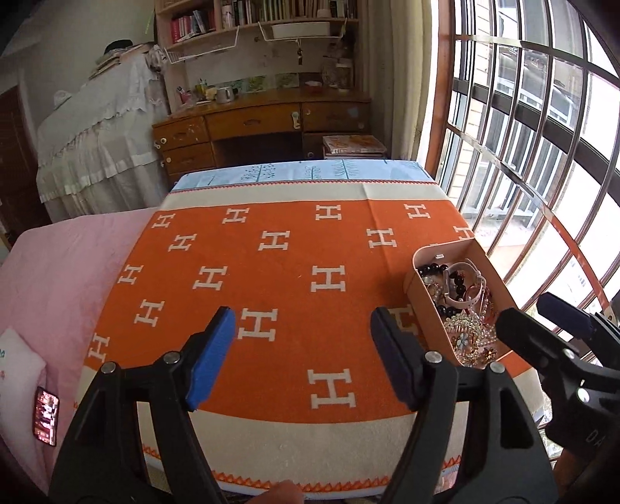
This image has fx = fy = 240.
Measure how far point (135, 177) and point (226, 240) are from each other.
a) 33 inches
b) 69 inches
c) 23 inches
d) 48 inches
d)
Measure how far point (125, 322) and point (400, 162) are from each other.
a) 28 inches
b) 83 inches
c) 48 inches
d) 144 inches
a)
Measure how far point (228, 359) and point (474, 94) are from each other.
a) 12 inches
b) 39 inches
c) 22 inches
d) 70 inches
b)
I wonder if point (135, 177) is further away from the camera than point (474, 94).
a) No
b) Yes
b)
Depth reading at point (125, 322)?
a) 19 inches
b) 6 inches
c) 11 inches
d) 34 inches
c)
Let me know the depth of point (479, 309).
a) 10 inches
b) 21 inches
a)
Tell me how far into the scene point (400, 162) sits, measured from the camera.
a) 52 inches
b) 77 inches
c) 23 inches
d) 34 inches
c)
